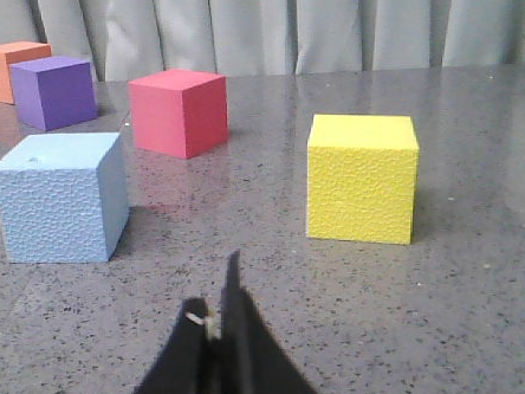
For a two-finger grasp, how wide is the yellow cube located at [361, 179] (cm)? I'd say 5.9 cm.
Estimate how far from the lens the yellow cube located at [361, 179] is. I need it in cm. 33.0 cm, roughly.
